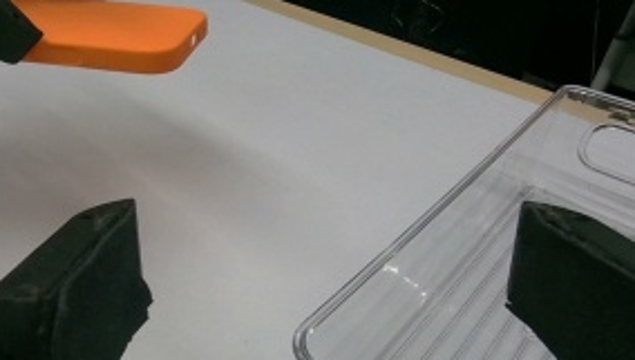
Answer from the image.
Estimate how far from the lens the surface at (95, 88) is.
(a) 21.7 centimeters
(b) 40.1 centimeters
(b) 40.1 centimeters
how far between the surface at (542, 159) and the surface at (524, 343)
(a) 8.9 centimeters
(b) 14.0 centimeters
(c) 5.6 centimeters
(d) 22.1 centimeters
(b) 14.0 centimeters
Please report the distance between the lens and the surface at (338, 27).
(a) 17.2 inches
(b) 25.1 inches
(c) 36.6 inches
(b) 25.1 inches
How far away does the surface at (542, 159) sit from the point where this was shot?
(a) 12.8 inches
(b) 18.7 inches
(a) 12.8 inches
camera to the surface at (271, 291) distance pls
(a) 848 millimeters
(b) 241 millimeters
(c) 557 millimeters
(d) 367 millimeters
(b) 241 millimeters
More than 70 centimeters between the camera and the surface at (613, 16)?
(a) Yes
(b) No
(a) Yes
